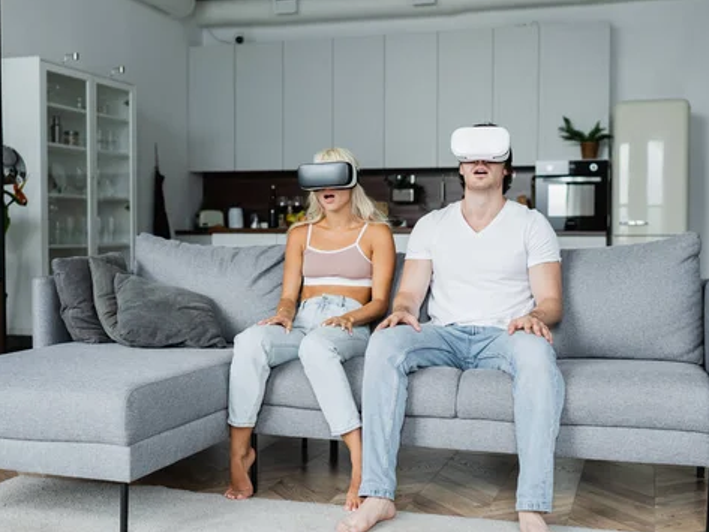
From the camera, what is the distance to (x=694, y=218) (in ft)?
24.3

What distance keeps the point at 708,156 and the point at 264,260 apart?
16.8 ft

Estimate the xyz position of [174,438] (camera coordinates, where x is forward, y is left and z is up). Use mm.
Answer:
(2542, 505, -484)

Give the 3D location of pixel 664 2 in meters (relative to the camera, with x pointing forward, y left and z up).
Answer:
(7.30, -2.51, 2.14)

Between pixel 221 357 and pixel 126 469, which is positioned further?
pixel 221 357

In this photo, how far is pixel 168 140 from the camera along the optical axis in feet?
25.6

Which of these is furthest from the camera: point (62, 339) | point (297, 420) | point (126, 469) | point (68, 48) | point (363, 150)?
point (363, 150)

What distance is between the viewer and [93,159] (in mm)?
5987

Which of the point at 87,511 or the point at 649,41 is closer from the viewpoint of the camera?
the point at 87,511

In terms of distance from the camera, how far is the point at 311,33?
8.12 m

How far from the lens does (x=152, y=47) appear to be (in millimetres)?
7469

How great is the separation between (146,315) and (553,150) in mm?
4792

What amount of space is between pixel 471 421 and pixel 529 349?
301mm

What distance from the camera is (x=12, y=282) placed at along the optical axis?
17.8 ft

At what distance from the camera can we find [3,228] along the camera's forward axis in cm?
449

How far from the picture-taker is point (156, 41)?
754 cm

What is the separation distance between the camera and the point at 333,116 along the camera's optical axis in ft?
25.5

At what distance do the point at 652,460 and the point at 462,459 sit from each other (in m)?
0.93

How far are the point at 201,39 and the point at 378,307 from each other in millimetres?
5951

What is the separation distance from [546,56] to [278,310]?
4857 mm

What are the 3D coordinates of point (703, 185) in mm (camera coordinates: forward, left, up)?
(7360, -2861, 663)

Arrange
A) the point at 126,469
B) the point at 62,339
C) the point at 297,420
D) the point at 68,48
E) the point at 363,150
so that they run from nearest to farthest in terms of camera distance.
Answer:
the point at 126,469 → the point at 297,420 → the point at 62,339 → the point at 68,48 → the point at 363,150

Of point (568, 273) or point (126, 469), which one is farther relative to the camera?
point (568, 273)
